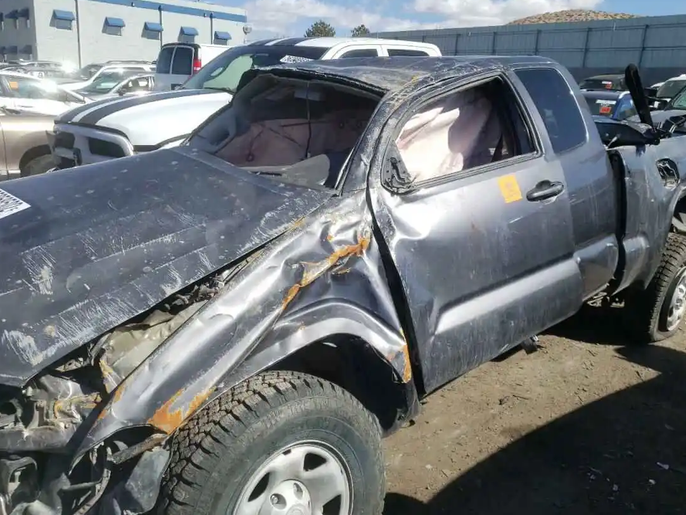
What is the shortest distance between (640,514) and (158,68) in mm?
10287

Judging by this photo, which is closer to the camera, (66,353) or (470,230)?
(66,353)

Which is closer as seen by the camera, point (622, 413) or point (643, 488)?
point (643, 488)

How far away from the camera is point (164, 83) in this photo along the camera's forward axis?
33.2 ft

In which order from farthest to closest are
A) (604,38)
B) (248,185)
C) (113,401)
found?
1. (604,38)
2. (248,185)
3. (113,401)

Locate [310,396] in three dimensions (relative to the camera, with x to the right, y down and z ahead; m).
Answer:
(-0.11, 0.47, 2.21)

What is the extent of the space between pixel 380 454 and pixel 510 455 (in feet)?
3.84

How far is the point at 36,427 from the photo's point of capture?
6.06ft

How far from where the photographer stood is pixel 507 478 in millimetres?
3137

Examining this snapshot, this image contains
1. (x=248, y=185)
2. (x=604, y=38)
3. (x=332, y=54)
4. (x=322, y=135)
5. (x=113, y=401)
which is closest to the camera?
(x=113, y=401)

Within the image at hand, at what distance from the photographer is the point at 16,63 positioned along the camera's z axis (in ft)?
75.9

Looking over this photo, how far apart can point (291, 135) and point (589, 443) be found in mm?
2287

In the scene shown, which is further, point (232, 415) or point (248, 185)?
point (248, 185)

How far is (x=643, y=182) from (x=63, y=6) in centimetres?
4048

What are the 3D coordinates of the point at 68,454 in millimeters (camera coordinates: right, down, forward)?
(-769, 553, 1831)

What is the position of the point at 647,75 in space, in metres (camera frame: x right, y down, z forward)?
(13.58, -8.10, 28.80)

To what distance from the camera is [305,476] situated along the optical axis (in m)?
2.23

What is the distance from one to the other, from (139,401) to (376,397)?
1072 millimetres

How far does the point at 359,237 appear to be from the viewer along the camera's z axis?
2.48 m

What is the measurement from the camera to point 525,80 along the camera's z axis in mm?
3467

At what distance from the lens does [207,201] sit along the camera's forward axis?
8.40 ft

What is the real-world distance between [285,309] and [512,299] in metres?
1.28

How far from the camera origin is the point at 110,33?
39384 millimetres
